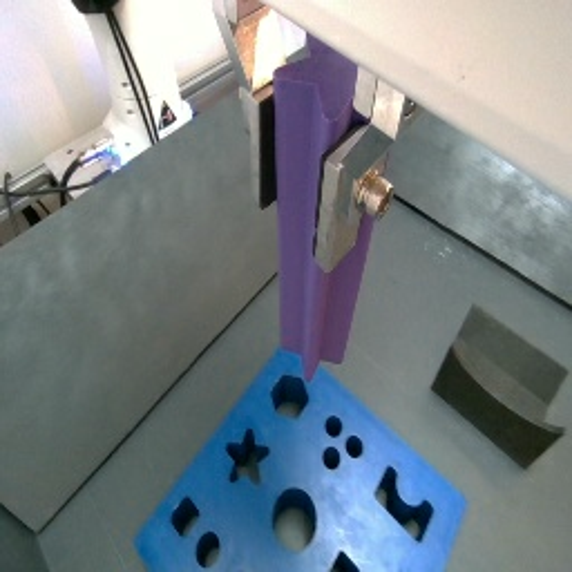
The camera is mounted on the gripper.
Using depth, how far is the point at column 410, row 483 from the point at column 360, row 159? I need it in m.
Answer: 0.310 meters.
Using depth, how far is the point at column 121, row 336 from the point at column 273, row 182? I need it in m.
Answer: 0.337 meters.
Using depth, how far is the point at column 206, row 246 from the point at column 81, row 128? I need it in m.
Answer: 0.466 meters.
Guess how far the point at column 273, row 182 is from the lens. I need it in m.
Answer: 0.151 meters.
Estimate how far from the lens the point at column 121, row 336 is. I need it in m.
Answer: 0.420 meters.
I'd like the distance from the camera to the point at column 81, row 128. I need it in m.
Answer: 0.743 meters.
